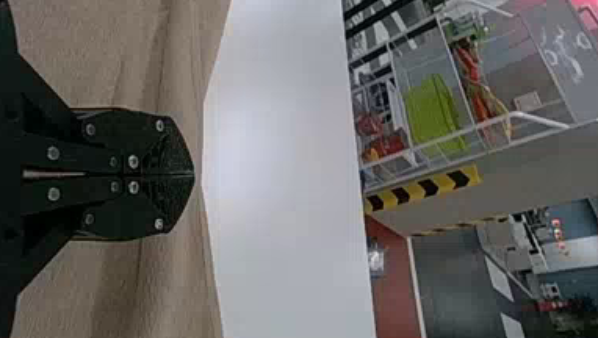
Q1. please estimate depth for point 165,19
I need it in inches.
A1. Roughly 12.8 inches

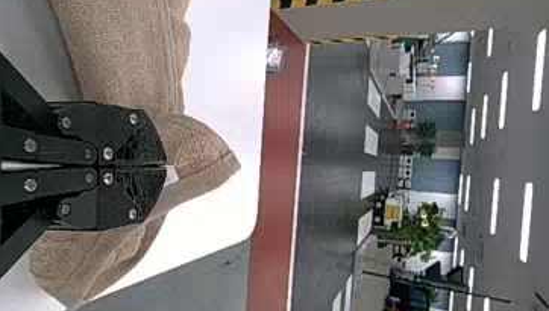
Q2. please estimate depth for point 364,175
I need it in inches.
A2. Roughly 267.2 inches

